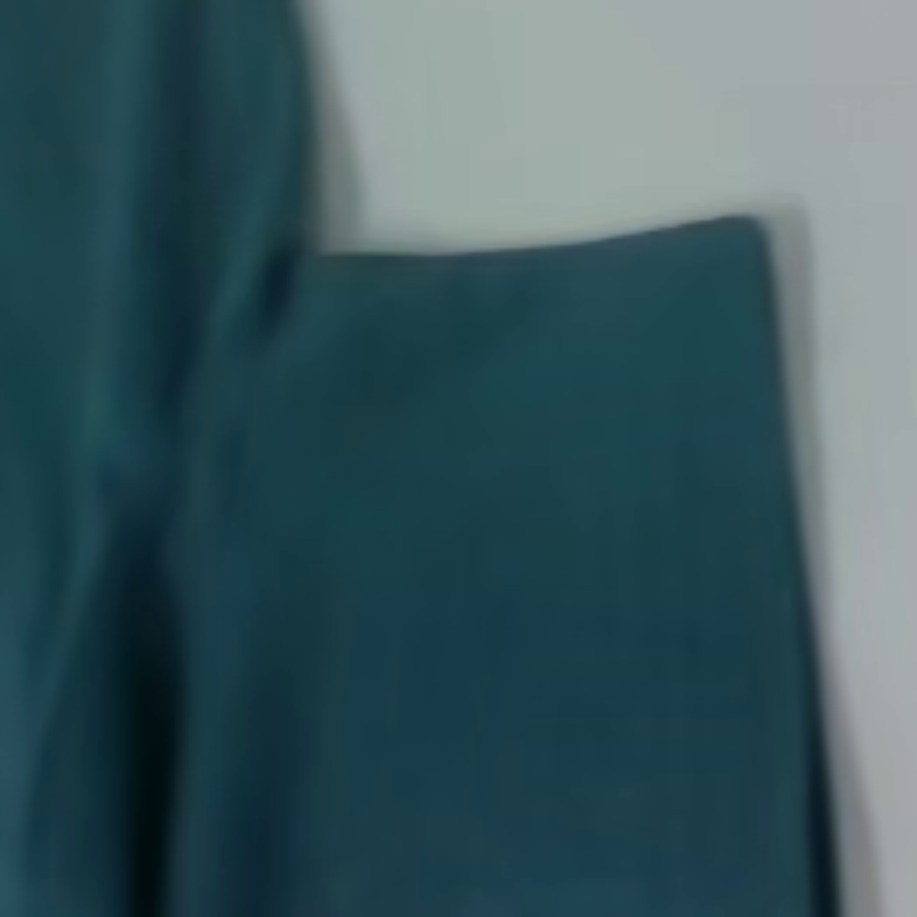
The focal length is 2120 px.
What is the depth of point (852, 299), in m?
0.304
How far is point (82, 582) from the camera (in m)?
0.344
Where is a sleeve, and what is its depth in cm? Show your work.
Pixel: (498, 852)
Edges: (185, 703), (815, 684)
Apparent size = sqrt((815 - 185)^2 + (703 - 684)^2) = 630 px
True size ≈ 9.7 cm
Depth = focal length * true size / apparent size = 2120 * 9.7 / 630 = 32.6 cm
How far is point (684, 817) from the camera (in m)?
0.287
